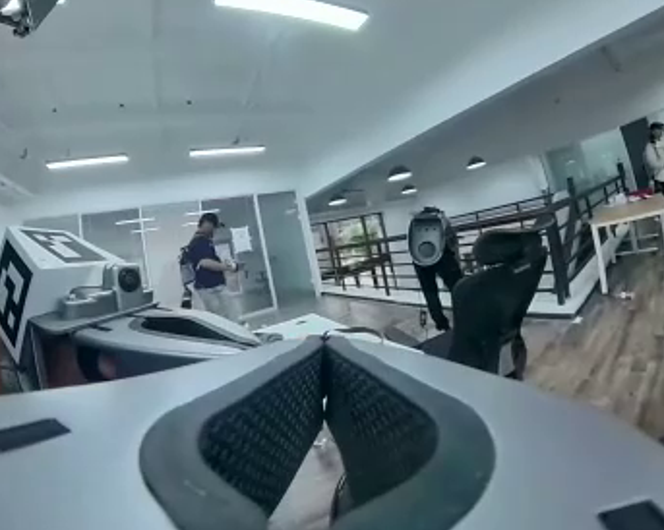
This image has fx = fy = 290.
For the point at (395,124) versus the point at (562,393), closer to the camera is the point at (562,393).
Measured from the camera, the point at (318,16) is 5.4 ft away.
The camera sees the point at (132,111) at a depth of 11.6 ft.
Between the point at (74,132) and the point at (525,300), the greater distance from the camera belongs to the point at (74,132).
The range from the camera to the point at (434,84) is 9.0 ft.
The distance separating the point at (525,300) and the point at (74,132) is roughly 19.4 ft.
